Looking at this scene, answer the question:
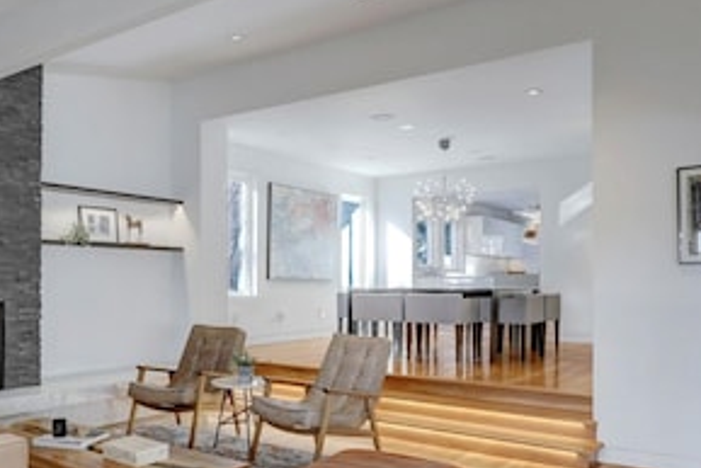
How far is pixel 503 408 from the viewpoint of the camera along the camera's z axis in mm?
5509

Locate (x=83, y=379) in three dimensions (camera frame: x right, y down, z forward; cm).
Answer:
(-248, 135, 618)

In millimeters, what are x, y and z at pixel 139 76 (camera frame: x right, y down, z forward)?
(-2194, -1614, 7099)

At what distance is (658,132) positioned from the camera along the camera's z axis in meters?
4.93

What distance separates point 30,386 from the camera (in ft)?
18.8

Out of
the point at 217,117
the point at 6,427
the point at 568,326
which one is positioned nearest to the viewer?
the point at 6,427

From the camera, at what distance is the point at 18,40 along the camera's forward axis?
4.67 meters

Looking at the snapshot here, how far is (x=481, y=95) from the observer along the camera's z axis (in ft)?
22.2

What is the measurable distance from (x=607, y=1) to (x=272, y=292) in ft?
18.9

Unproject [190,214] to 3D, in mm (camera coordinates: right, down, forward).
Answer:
(-1726, -200, 7321)

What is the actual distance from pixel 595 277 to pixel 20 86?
194 inches

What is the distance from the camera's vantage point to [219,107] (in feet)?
23.4

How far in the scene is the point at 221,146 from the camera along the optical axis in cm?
749

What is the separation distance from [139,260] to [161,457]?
3.87 meters

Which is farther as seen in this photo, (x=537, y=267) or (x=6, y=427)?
(x=537, y=267)

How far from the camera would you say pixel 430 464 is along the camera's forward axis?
346cm

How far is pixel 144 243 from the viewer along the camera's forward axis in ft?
23.0

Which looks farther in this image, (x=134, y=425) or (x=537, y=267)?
(x=537, y=267)

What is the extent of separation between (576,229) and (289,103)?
4950mm

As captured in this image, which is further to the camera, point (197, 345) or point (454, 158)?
point (454, 158)

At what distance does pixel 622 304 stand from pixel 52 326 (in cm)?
481

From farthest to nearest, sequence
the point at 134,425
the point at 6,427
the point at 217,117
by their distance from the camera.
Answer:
the point at 217,117 > the point at 134,425 > the point at 6,427

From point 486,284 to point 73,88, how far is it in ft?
20.5
